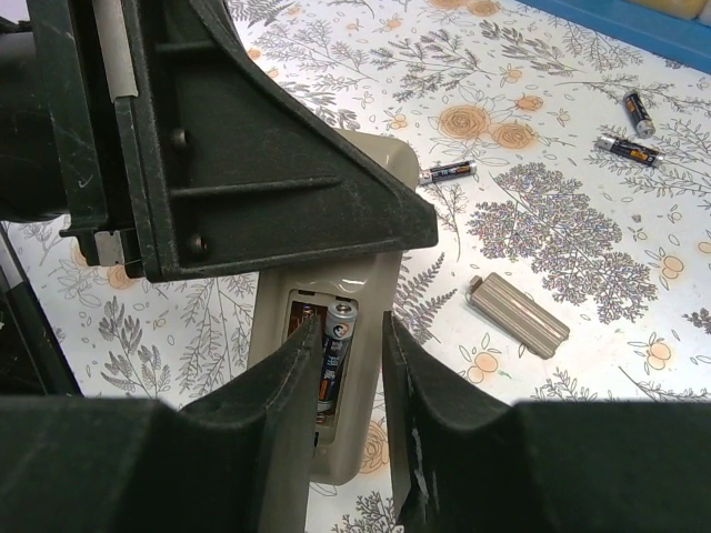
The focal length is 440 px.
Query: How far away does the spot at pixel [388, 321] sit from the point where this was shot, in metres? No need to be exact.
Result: Estimated at 0.14 m.
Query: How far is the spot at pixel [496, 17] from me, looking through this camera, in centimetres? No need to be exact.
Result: Estimated at 41 cm.
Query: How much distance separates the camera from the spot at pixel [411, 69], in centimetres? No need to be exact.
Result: It's roughly 39 cm from the lens.
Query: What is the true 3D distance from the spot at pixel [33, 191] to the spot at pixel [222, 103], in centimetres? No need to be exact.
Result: Somewhere around 7 cm.
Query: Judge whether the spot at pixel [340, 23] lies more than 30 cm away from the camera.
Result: yes
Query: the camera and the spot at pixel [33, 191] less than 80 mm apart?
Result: no
